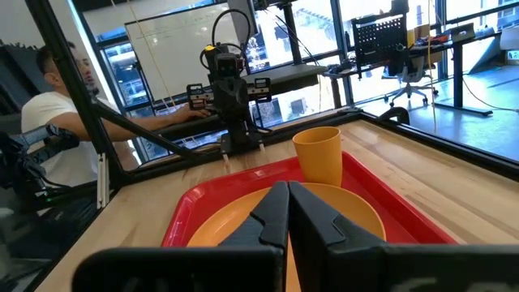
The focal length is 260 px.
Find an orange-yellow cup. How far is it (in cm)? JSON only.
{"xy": [314, 161], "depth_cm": 42.6}
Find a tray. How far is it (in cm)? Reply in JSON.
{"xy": [409, 228], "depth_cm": 32.8}
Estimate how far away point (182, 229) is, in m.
0.446
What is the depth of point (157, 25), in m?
2.697
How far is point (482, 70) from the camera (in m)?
3.948
